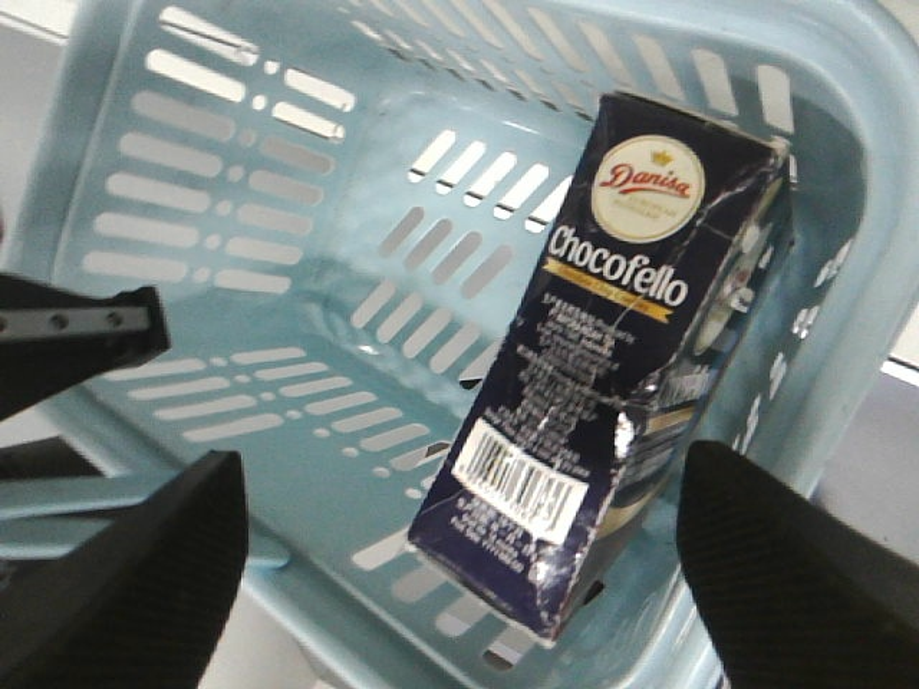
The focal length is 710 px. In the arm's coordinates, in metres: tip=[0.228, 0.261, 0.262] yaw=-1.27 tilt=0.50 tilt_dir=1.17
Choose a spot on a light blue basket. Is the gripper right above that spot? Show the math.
Light blue basket: pixel (333, 178)
Going straight down, the gripper lands at: (522, 450)
Gap right in the image ≈ -0.157 m
Gap up in the image ≈ 0.089 m
Image right, in the arm's axes = (cos(yaw), sin(yaw)) = (cos(-1.27), sin(-1.27)) = (0.296, -0.955)
Image up, in the arm's axes = (-sin(yaw), cos(yaw)) = (0.955, 0.296)
Move = gap right × image right + gap up × image up = -0.157 × (0.296, -0.955) + 0.089 × (0.955, 0.296) = (0.039, 0.176) m
Goal = tip + move = (0.228, 0.261) + (0.039, 0.176) = (0.267, 0.437) m
Length of the move = √(0.039² + 0.176²) = 0.180 m
Lined up (within 0.02 m)? 0.180 ≥ 0.02, so no
